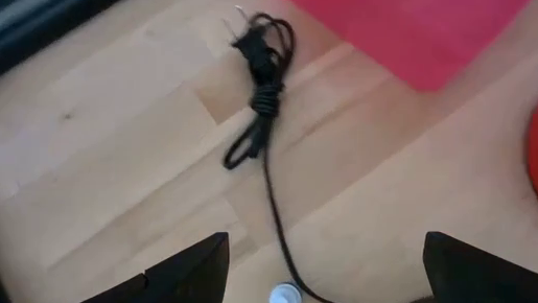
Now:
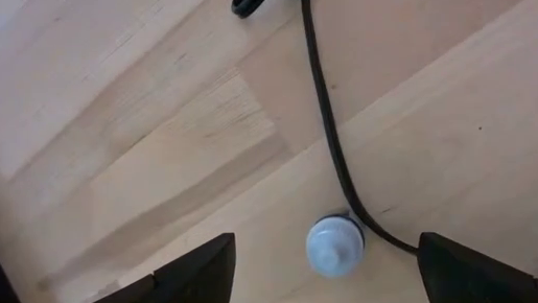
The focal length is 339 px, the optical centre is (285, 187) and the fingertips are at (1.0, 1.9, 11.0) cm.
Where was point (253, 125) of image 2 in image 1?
[233, 230]
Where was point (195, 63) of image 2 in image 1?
[197, 193]
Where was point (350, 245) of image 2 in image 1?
[294, 298]
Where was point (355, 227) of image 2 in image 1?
[296, 289]
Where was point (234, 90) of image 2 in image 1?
[222, 209]
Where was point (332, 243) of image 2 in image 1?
[284, 299]
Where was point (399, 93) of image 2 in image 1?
[318, 213]
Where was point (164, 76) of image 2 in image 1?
[176, 199]
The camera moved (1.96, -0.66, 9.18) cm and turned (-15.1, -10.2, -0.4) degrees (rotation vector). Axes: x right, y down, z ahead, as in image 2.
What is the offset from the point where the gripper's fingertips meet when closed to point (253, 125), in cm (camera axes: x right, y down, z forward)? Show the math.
Match in image 1: (233, 230)
Lens distortion: small
With the camera's turn undone = (233, 230) rotated by (15.1, 10.2, 0.4) degrees = (294, 140)
Disparity in x = 294 - 253 = 41 px
Pixels from centre = 294 - 285 = 9 px
Depth = (focal length · move right - pixels from centre · move ahead) / disparity = (339 · 1.96 - 9 · 9.18) / 41 = (664.44 - 82.62) / 41 = 581.82 / 41 = 14.2 cm
Right of the camera = (x - centre x) · depth / focal length = (253 - 285) · 14.2 / 339 = -1.3 cm
Down from the camera = (y - centre y) · depth / focal length = (125 - 187) · 14.2 / 339 = -2.6 cm
Offset = (right, down, depth) - fingertips = (-1.3, -2.6, 14.2) - (1.0, 1.9, 11.0) = (-2.3, -4.5, 3.2) cm
Is that point where the fingertips would close? no
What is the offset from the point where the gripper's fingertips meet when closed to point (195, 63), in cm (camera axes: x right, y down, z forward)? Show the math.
Match in image 1: (197, 193)
Lens distortion: small
With the camera's turn undone = (197, 193) rotated by (15.1, 10.2, 0.4) degrees = (258, 102)
Disparity in x = 258 - 195 = 63 px
Pixels from centre = 258 - 285 = -27 px
Depth = (focal length · move right - pixels from centre · move ahead) / disparity = (339 · 1.96 - (-27) · 9.18) / 63 = (664.44 - (-247.86)) / 63 = 912.3 / 63 = 14.5 cm
Right of the camera = (x - centre x) · depth / focal length = (195 - 285) · 14.5 / 339 = -3.8 cm
Down from the camera = (y - centre y) · depth / focal length = (63 - 187) · 14.5 / 339 = -5.3 cm
Offset = (right, down, depth) - fingertips = (-3.8, -5.3, 14.5) - (1.0, 1.9, 11.0) = (-4.8, -7.2, 3.5) cm
Is that point where the fingertips would close? no
